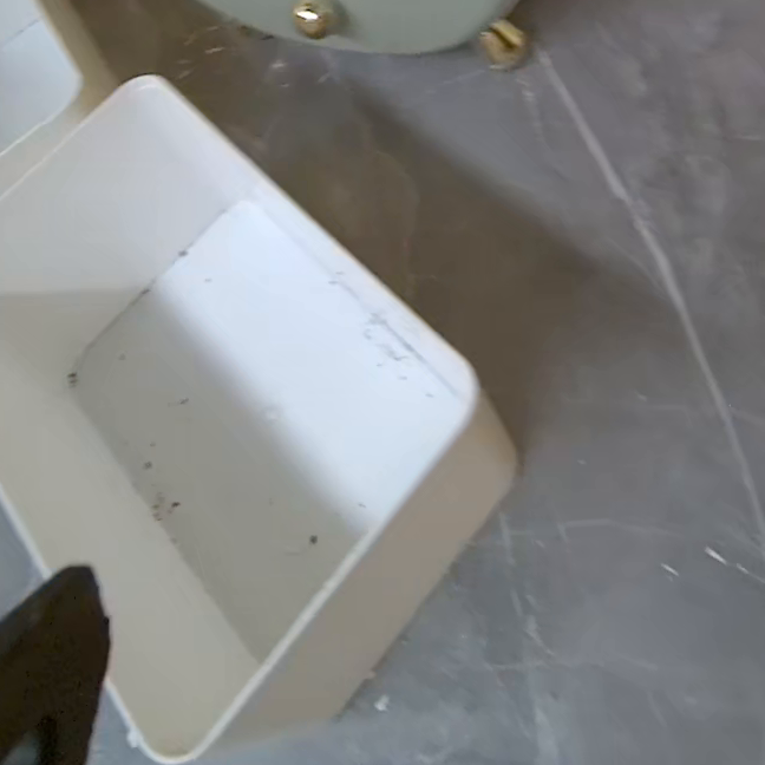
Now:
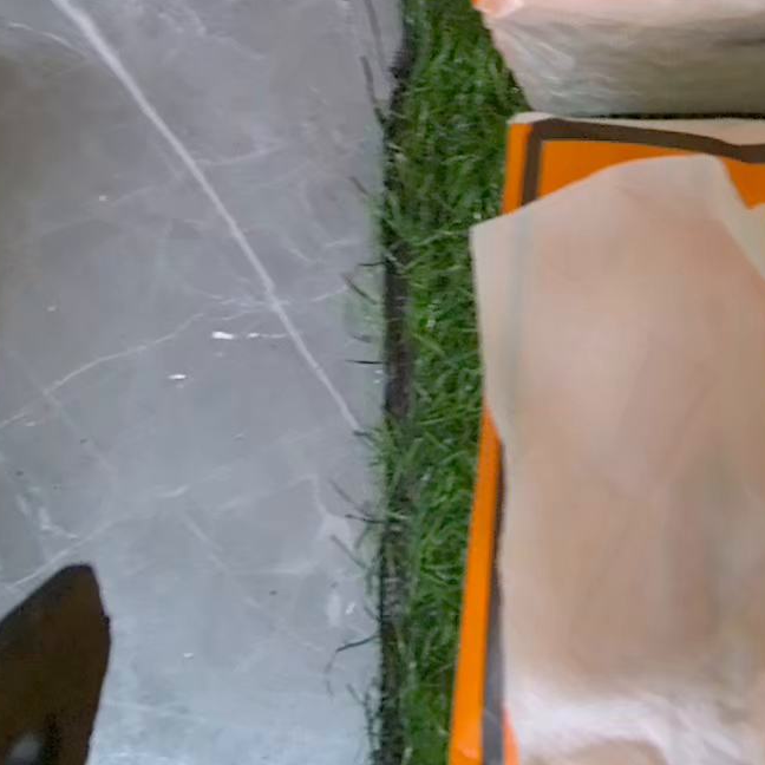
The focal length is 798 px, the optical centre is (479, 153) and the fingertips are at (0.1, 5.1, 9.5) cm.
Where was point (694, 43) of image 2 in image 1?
out of view
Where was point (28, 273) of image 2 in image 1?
[569, 426]
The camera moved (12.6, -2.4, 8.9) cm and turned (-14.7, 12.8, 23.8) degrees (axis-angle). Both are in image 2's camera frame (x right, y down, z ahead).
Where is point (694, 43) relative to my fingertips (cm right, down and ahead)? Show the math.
Match in image 1: out of view, so can't triangulate
Depth ≈ 17.4 cm
Right of the camera = (x − centre x) × depth / focal length = (694 − 479) × 17.4 / 798 = 4.7 cm
Down from the camera = (y − centre y) × depth / focal length = (43 − 153) × 17.4 / 798 = -2.4 cm
From the fingertips = (right, down, depth) − fingertips = (4.7, -2.4, 17.4) − (0.1, 5.1, 9.5) = (4.6, -7.5, 7.9) cm
Between the fingers? no
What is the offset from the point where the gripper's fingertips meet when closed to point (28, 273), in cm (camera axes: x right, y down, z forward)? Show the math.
Match in image 1: (569, 426)
Lens distortion: small
With the camera's turn undone = (569, 426) rotated by (14.7, -12.8, -23.8) degrees = (450, 195)
Shift in x = 450 − 28 = 422 px
Pixels from centre = 450 − 479 = -29 px
Depth = (focal length × move right − pixels from centre × move ahead) / shift = (798 × 12.6 − (-29) × 8.9) / 422 = (10054.8 − (-258.1)) / 422 = 10312.9 / 422 = 24.4 cm
Right of the camera ≈ -13.9 cm
Down from the camera ≈ 3.4 cm
From the fingertips = (right, down, depth) − fingertips = (-13.9, 3.4, 24.4) − (0.1, 5.1, 9.5) = (-14.0, -1.7, 14.9) cm
Between the fingers? no
